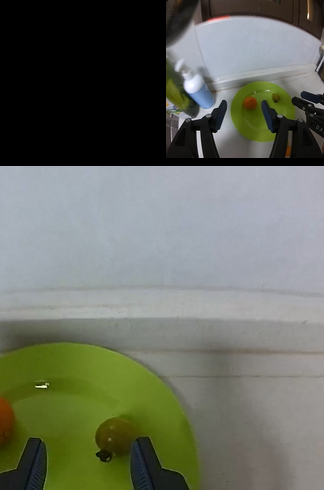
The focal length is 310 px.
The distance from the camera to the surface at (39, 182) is 18.8 cm.
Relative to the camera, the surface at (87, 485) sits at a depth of 19.4 cm.
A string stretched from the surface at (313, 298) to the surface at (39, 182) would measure 25.4 cm.
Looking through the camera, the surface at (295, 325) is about 27.8 cm away.
